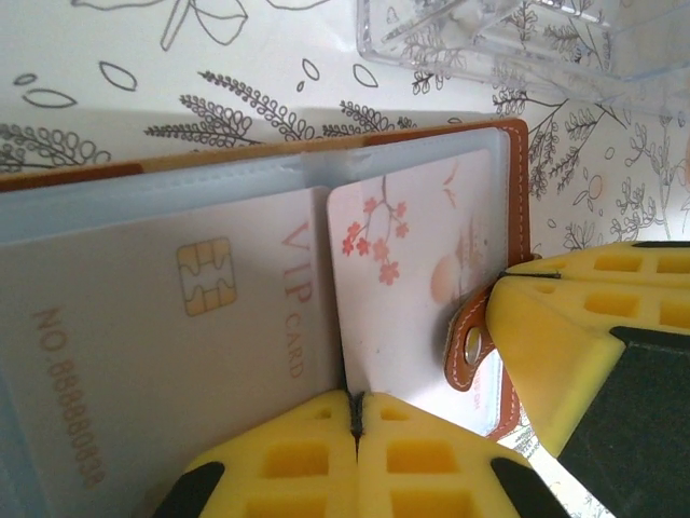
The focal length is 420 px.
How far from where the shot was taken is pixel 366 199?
0.086 m

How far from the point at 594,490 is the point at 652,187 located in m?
0.142

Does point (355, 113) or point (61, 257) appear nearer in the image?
point (61, 257)

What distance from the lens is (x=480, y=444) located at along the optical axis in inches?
2.64

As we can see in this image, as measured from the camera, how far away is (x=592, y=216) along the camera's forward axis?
155mm

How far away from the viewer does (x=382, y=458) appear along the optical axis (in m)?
0.065

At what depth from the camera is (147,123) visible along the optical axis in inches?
2.72

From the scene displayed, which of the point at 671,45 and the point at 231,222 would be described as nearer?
the point at 231,222

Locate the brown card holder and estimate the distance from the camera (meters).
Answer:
(516, 195), 0.121 meters

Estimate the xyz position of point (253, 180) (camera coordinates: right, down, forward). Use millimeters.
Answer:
(-16, -14, 72)

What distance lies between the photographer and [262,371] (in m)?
0.078

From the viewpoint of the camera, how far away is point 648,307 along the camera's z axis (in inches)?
3.39

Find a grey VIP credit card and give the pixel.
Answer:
(162, 356)

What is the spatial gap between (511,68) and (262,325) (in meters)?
0.096

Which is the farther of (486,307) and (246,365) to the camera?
(486,307)

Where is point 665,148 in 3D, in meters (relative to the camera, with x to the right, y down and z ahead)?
(0.135, -0.047, 0.177)

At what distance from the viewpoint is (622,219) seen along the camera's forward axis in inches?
6.63

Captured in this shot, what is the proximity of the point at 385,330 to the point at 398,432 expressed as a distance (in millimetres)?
28

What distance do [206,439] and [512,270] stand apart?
0.088 m

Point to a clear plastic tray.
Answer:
(507, 44)
